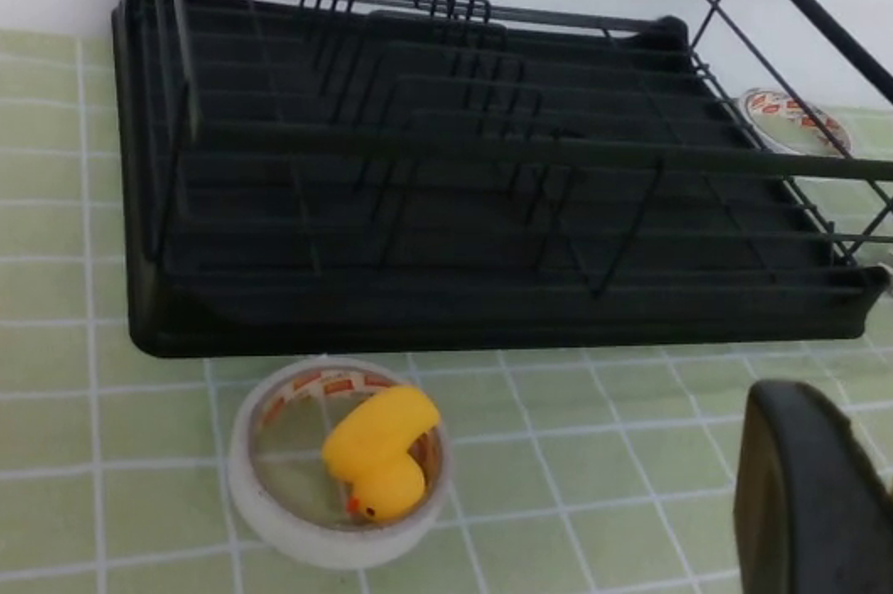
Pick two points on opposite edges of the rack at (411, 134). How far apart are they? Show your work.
True span ≈ 47.5 cm
Edges: (118, 88), (881, 68)
Span in the image = √((881 − 118)² + (88 − 68)²) = 763 px
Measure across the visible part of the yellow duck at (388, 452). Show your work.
True span ≈ 4.8 cm
Edges: (362, 402), (416, 504)
Span in the image = √((416 − 362)² + (504 − 402)²) = 115 px
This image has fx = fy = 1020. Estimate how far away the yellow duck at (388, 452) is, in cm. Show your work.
Distance = focal length × true span ÷ span in the image = 1020 × 4.8 ÷ 115 = 42.6 cm
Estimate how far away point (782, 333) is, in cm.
60.8
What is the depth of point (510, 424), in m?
0.510
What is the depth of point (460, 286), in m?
0.525
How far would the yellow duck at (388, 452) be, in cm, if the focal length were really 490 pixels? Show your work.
Distance = focal length × true span ÷ span in the image = 490 × 4.8 ÷ 115 = 20.5 cm
